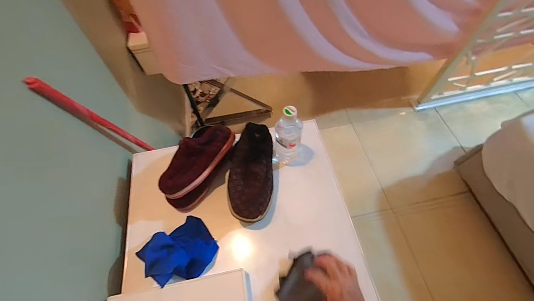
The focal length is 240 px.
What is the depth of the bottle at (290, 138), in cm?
65.0
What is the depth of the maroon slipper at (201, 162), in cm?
64.8
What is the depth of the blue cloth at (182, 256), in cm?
59.0
